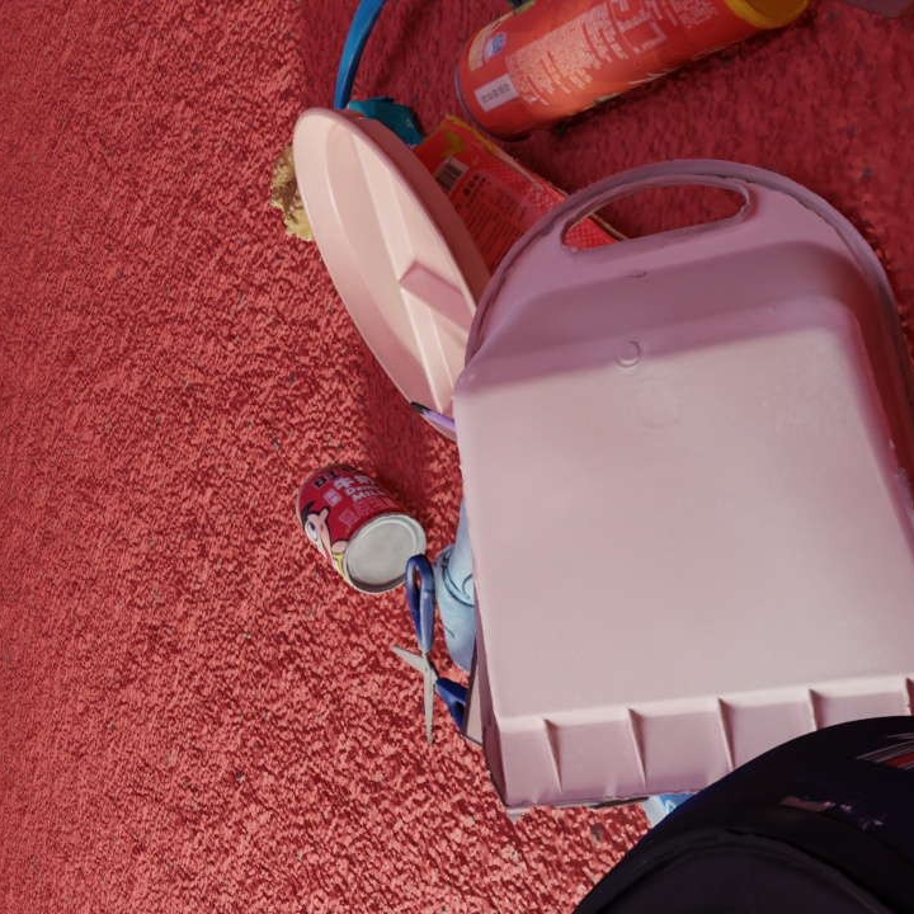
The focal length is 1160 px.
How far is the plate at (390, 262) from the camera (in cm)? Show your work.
Edge pixels: (296, 125), (452, 416)
Actual size ≈ 20.6 cm
Size in the image = √((452 - 296)² + (416 - 125)²) = 330 px
Depth = focal length × actual size / size in the image = 1160 × 20.6 / 330 = 72.4 cm
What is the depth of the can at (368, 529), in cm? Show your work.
Edge pixels: (303, 480), (403, 581)
Actual size ≈ 10.4 cm
Size in the image = √((403 - 303)² + (581 - 480)²) = 142 px
Depth = focal length × actual size / size in the image = 1160 × 10.4 / 142 = 85.0 cm
